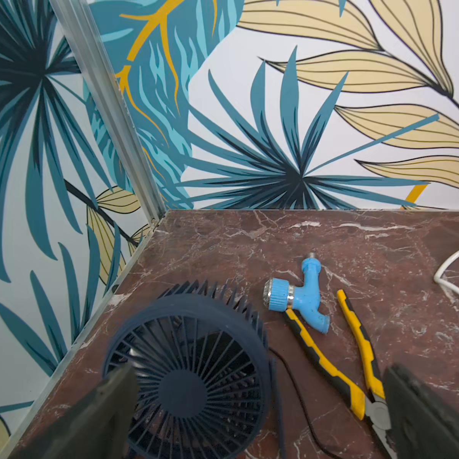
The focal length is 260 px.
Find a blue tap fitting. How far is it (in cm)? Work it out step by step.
Location: (283, 295)
Opposite edges: (264, 301), (319, 293)
Size in pixels = sqrt((319 - 264)^2 + (301 - 293)^2) = 56 px
Actual size: about 7.2 cm
Depth = focal length * actual size / size in pixels = 260 * 7.2 / 56 = 33.4 cm
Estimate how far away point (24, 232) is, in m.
0.321
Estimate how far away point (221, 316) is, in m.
0.186
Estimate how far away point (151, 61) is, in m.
0.401
